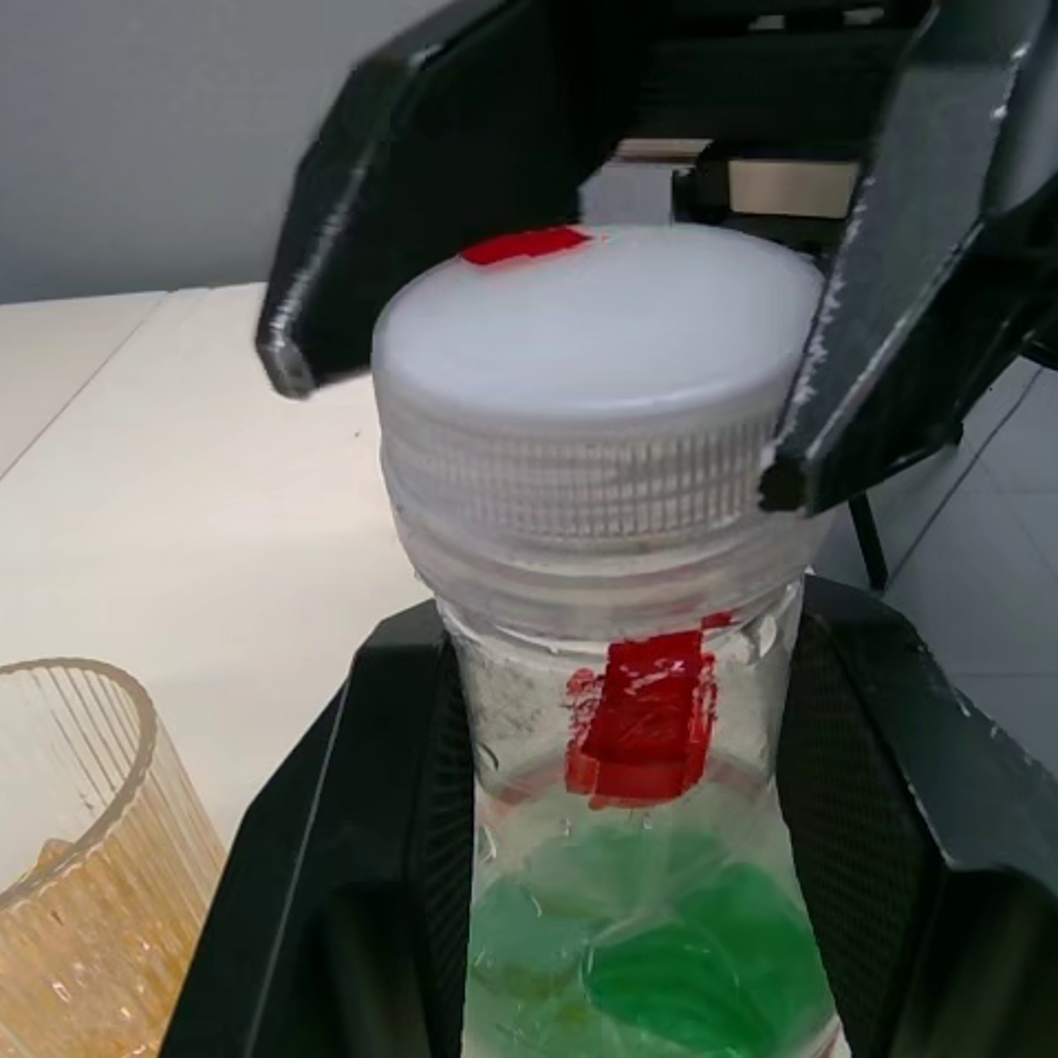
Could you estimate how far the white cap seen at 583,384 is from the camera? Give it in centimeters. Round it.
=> 6 centimeters.
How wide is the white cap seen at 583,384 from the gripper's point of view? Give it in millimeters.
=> 31 millimeters.
